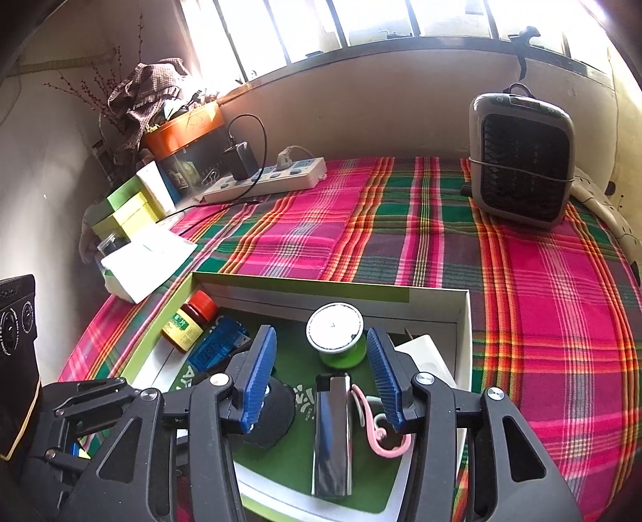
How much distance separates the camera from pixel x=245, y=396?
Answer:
73 millimetres
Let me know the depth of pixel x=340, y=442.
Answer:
111 millimetres
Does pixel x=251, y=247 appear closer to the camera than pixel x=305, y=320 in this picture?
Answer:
nope
